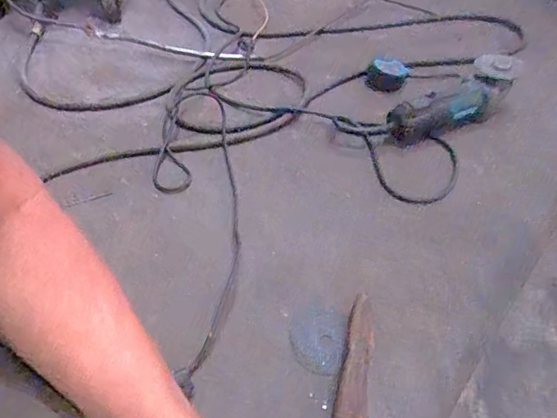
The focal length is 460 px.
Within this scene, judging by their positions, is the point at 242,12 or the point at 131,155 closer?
the point at 131,155

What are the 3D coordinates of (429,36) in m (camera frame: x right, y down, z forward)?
(0.394, -0.449, 1.201)

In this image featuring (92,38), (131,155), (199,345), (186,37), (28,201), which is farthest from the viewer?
(186,37)

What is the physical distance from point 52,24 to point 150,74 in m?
0.317

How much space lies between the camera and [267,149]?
0.852 meters

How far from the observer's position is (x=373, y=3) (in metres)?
1.256

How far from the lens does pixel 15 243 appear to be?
0.289 meters

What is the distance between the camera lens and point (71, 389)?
304 mm

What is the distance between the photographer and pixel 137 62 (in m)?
1.127

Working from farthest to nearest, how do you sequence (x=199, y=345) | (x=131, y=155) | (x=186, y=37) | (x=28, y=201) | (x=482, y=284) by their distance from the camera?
(x=186, y=37) → (x=131, y=155) → (x=482, y=284) → (x=199, y=345) → (x=28, y=201)

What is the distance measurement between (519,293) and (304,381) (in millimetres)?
302

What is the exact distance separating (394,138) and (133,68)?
657 mm

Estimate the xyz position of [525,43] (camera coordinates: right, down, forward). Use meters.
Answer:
(0.570, -0.381, 1.064)

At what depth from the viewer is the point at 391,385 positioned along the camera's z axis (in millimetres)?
528

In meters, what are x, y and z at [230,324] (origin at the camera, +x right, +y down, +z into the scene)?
(-0.061, 0.146, 0.583)

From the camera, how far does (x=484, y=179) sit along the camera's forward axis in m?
0.790

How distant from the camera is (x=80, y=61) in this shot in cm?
116.1

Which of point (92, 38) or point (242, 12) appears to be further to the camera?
point (242, 12)

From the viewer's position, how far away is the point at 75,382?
29.9 centimetres

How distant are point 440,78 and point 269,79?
0.387 meters

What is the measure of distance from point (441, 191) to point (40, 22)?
106.4 cm

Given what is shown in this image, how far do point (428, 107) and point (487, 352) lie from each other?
1.588 feet
